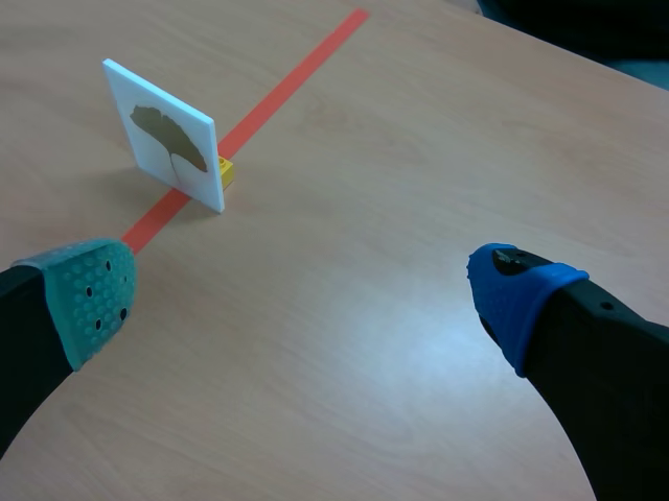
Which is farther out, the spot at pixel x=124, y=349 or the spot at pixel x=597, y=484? The spot at pixel x=124, y=349.
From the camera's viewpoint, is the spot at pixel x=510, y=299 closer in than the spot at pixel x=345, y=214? Yes.
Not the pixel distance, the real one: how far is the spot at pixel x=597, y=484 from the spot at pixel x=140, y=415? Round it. 27 cm.
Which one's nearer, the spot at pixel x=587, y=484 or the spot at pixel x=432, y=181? The spot at pixel x=587, y=484.
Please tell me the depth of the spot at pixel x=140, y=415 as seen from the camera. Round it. 26 cm.
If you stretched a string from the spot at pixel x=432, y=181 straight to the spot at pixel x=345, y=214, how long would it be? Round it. 10 cm.
